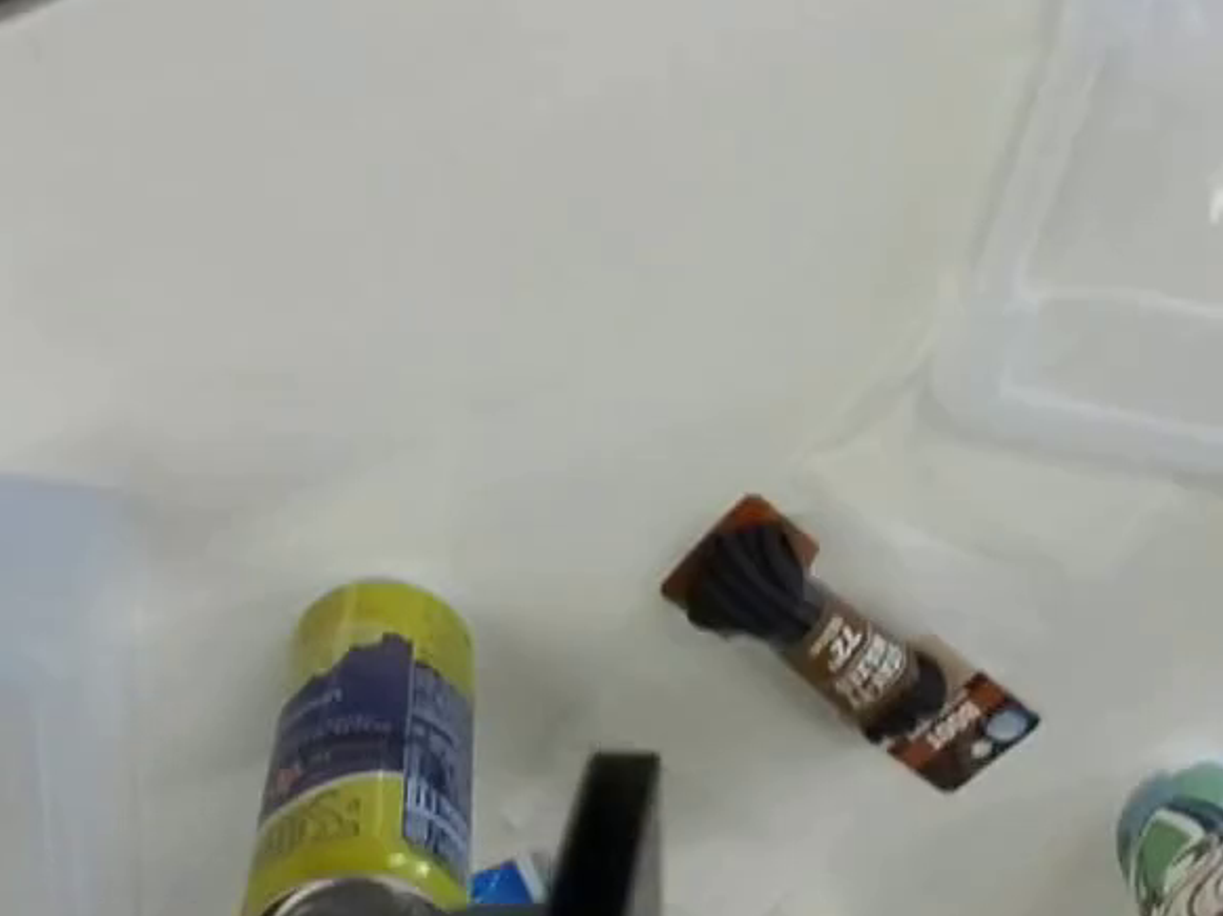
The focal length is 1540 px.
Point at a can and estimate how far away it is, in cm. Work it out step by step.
Pixel: (362, 826)
Opposite edges: (269, 762), (470, 799)
Size in pixels = √((470 − 269)² + (799 − 762)²) = 204 px
Actual size ≈ 5.5 cm
Distance from the camera = focal length × actual size / size in pixels = 1540 × 5.5 / 204 = 41.5 cm
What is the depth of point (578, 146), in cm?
42.6
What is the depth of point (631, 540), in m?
0.497
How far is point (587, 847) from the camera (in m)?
0.134
